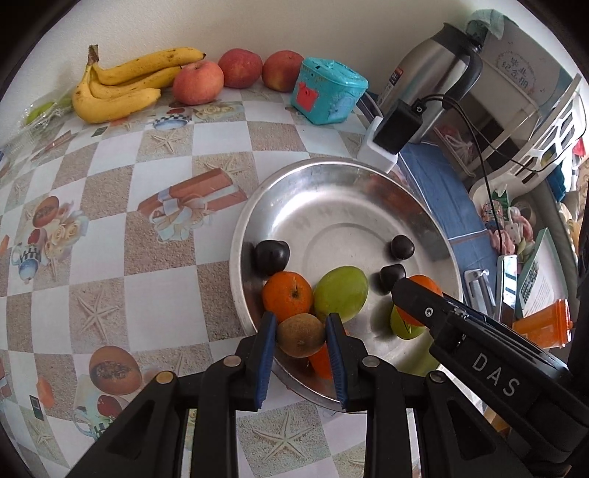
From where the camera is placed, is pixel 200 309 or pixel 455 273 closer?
pixel 200 309

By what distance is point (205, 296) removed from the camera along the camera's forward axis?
162 mm

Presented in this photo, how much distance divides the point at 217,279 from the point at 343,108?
279 mm

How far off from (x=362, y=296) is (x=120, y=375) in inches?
7.86

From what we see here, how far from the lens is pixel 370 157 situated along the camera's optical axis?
265mm

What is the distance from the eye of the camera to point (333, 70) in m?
0.211

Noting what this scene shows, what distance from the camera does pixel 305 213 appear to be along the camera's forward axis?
21.4 cm

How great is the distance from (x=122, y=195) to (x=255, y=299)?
0.168 metres

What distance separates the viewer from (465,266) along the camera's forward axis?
26.9 cm

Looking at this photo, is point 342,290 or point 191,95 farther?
point 191,95

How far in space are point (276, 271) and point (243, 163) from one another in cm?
12.5

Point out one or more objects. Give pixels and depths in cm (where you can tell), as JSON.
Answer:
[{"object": "green fruit", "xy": [341, 293], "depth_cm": 15.7}, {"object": "kettle", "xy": [438, 73]}, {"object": "steel bowl", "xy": [342, 167], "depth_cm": 21.5}, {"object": "small brown fruit", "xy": [300, 335], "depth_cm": 11.1}, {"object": "teal box", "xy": [328, 89], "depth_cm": 22.5}, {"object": "white block", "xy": [372, 150], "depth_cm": 25.6}]

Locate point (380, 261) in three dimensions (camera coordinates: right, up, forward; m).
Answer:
(0.084, -0.003, 0.221)

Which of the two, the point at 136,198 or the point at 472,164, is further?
the point at 472,164

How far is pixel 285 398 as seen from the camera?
0.488 ft

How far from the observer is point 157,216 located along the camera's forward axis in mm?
170

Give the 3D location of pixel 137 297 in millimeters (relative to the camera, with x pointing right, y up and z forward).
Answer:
(-127, -30, 143)

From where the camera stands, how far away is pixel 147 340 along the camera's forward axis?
0.442ft
